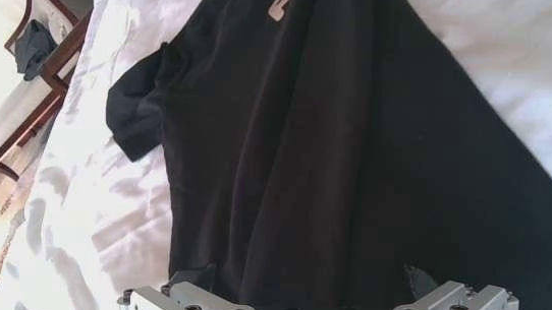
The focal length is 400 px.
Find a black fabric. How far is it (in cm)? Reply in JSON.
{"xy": [35, 45], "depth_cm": 294.7}
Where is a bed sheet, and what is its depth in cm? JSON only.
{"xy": [523, 7], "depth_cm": 24.0}
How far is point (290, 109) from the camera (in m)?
0.324
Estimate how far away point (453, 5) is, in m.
0.279
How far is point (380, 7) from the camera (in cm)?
31.1
